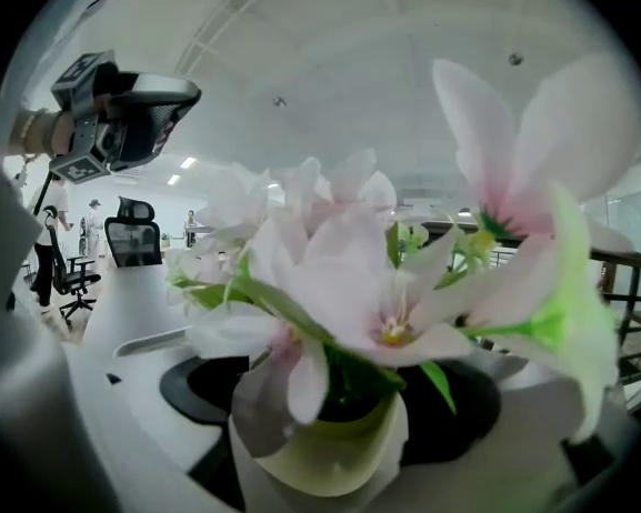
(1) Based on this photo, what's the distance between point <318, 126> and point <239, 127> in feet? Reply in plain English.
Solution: The 3D distance between point <318, 126> and point <239, 127> comes to 5.5 feet.
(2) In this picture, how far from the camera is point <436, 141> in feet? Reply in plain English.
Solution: Measured from the camera, point <436, 141> is 10.2 feet away.
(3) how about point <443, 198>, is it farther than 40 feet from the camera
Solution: Nope.
